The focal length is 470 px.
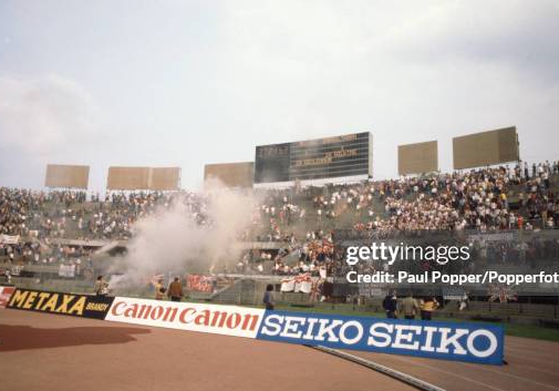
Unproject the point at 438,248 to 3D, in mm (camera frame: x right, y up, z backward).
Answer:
(7816, -2604, -23397)

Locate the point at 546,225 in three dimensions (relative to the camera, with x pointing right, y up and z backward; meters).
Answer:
(14.05, -1.57, -25.19)

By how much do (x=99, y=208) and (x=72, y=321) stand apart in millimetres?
35615

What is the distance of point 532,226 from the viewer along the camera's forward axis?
83.7 ft

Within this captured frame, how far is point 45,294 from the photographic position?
21768mm

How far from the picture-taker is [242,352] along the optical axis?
1304 cm

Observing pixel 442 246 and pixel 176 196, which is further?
pixel 176 196

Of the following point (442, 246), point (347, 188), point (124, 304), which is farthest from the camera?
point (347, 188)

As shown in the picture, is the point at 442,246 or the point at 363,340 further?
the point at 442,246

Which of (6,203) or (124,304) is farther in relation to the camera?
(6,203)

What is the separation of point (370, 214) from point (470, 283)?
14.7 meters

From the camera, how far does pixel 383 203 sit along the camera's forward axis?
38.1 m

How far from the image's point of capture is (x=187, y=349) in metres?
13.1

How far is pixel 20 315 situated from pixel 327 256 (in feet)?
56.7

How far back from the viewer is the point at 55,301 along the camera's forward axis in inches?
837

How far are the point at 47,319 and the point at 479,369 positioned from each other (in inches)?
625

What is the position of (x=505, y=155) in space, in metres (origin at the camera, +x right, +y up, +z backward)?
(19.29, 3.41, -40.64)

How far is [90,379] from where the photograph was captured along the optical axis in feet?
28.9

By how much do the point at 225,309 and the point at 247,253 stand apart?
22.7 m

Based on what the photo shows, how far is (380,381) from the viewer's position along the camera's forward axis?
9.82 metres

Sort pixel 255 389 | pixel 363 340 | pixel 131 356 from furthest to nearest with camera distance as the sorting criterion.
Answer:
pixel 363 340 > pixel 131 356 > pixel 255 389

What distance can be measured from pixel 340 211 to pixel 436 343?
2778cm

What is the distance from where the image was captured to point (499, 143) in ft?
135
